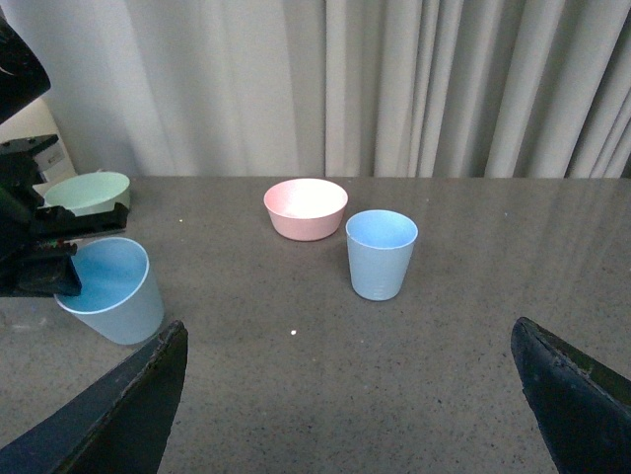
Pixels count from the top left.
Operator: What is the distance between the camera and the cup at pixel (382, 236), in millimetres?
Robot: Looks like 462 mm.
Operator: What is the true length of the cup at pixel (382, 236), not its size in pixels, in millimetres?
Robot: close to 104 mm
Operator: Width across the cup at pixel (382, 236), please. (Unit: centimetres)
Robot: Approximately 6.5 cm.
